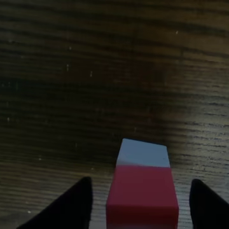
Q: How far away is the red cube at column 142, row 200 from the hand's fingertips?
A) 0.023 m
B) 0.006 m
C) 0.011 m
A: A
